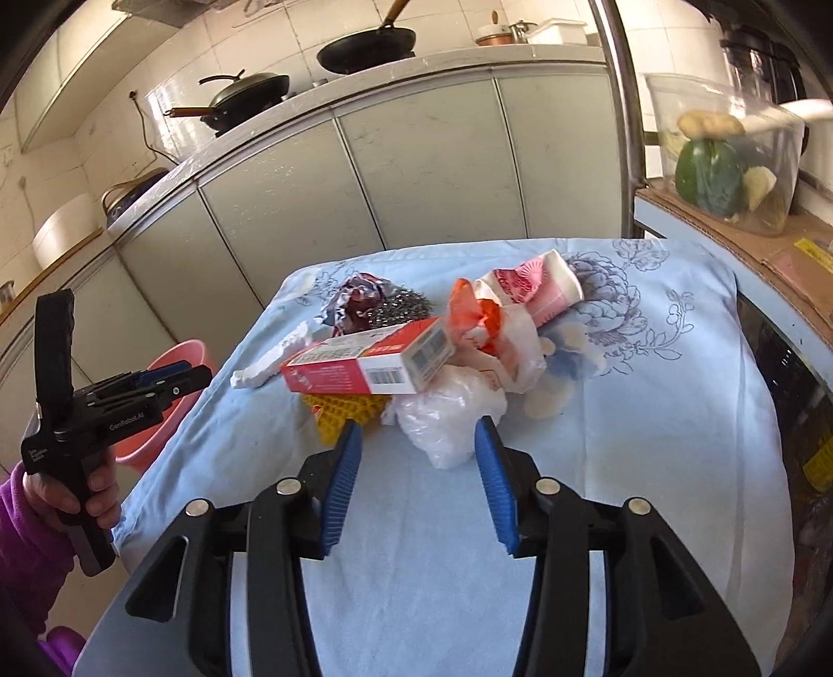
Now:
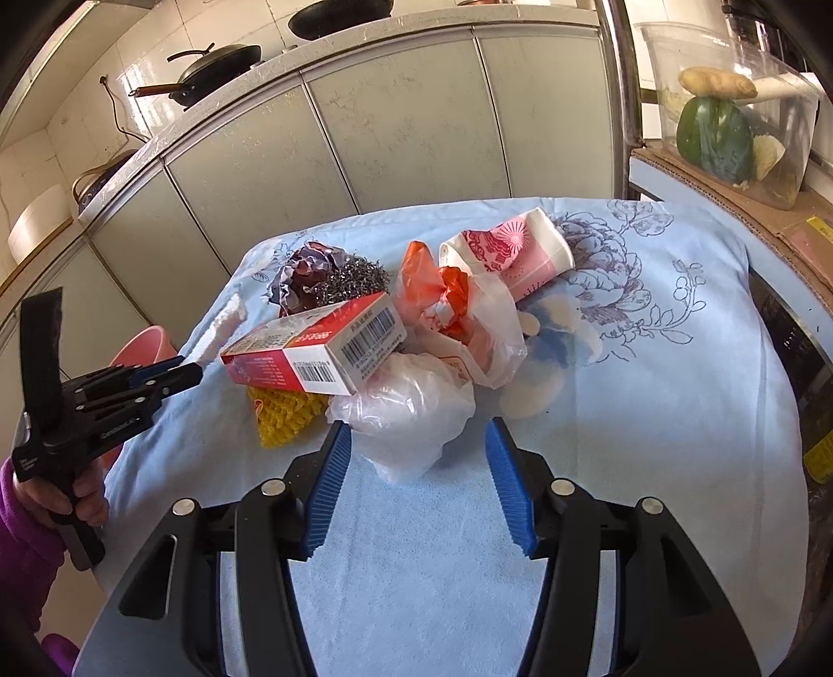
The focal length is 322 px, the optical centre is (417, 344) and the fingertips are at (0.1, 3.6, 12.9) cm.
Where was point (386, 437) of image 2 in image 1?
[442, 428]
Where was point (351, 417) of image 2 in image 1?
[414, 412]
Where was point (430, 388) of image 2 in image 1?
[476, 389]
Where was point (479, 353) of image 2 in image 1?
[508, 367]
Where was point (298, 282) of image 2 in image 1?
[352, 307]
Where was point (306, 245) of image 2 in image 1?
[358, 276]
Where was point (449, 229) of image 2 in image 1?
[478, 266]
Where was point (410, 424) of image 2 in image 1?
[461, 417]
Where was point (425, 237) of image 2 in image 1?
[458, 272]
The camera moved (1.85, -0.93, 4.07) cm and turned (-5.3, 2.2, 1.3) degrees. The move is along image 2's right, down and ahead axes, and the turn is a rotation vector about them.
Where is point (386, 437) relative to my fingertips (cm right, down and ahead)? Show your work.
In image 1: (442, 428)
Lens distortion: small
With the camera's turn undone = (442, 428) rotated by (5.3, -2.2, -1.3) degrees = (431, 396)
Disparity in x = 431 − 386 = 45 px
Pixels from centre = 431 − 417 = 14 px
Depth = (focal length × move right − pixels from centre × move ahead) / disparity = (322 × 1.85 − 14 × 4.07) / 45 = (595.7 − 56.98) / 45 = 538.72 / 45 = 12.0 cm
Right of the camera = (x − centre x) × depth / focal length = (386 − 417) × 12.0 / 322 = -1.2 cm
Down from the camera = (y − centre y) × depth / focal length = (437 − 344) × 12.0 / 322 = 3.5 cm
Offset = (right, down, depth) − fingertips = (-1.2, 3.5, 12.0) − (0.1, 3.6, 12.9) = (-1.3, -0.1, -0.9) cm
Would the fingertips close on that exact spot? yes
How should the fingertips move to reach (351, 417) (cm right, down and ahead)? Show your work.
In image 1: (414, 412)
Lens distortion: small
With the camera's turn undone = (414, 412) rotated by (5.3, -2.2, -1.3) degrees = (403, 382)
Disparity in x = 403 − 351 = 52 px
Pixels from centre = 403 − 417 = -14 px
Depth = (focal length × move right − pixels from centre × move ahead) / disparity = (322 × 1.85 − (-14) × 4.07) / 52 = (595.7 − (-56.98)) / 52 = 652.68 / 52 = 12.6 cm
Right of the camera ≈ -2.7 cm
Down from the camera ≈ 3.0 cm
Offset = (right, down, depth) − fingertips = (-2.7, 3.0, 12.6) − (0.1, 3.6, 12.9) = (-2.8, -0.6, -0.3) cm
Would the fingertips close on that exact spot? maybe
